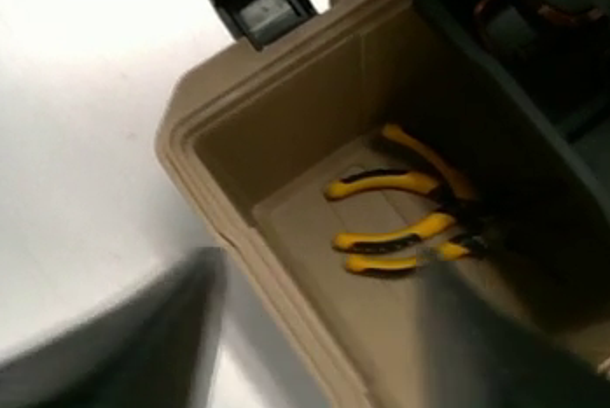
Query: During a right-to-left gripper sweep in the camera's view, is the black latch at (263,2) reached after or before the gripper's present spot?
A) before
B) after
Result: B)
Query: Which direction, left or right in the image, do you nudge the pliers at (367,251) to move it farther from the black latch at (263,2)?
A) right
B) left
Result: A)
